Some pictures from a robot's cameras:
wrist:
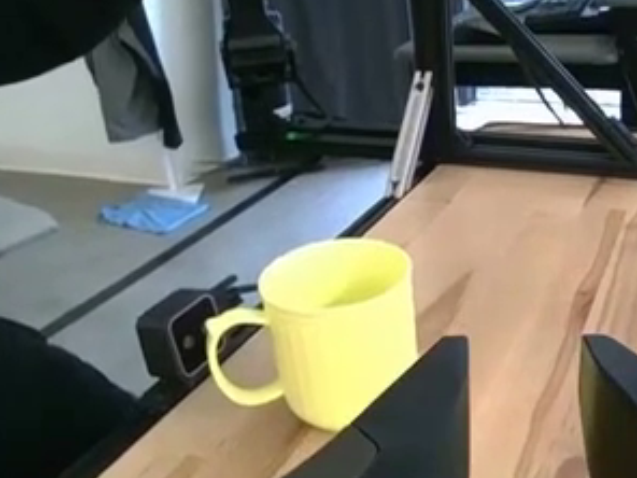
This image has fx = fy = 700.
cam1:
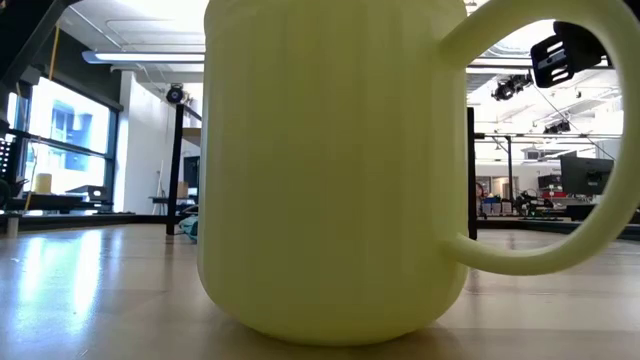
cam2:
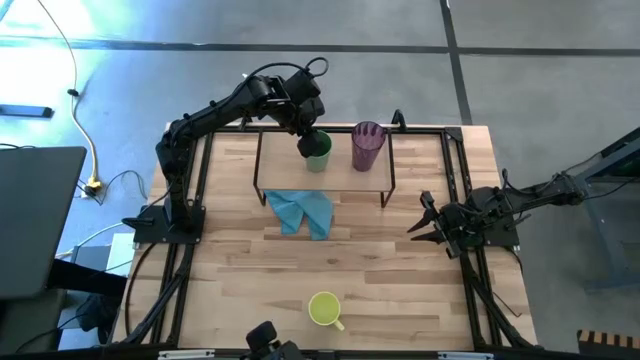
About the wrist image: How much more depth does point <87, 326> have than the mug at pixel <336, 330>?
Around 190.2 centimetres, I think.
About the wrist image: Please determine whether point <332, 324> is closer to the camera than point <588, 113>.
Yes.
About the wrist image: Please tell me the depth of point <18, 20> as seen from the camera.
Close to 49.4 centimetres.
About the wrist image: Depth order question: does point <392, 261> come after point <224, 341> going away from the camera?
No.
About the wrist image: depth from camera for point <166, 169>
The depth is 315.2 centimetres.
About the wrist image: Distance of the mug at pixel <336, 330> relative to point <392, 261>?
I get 6.3 centimetres.
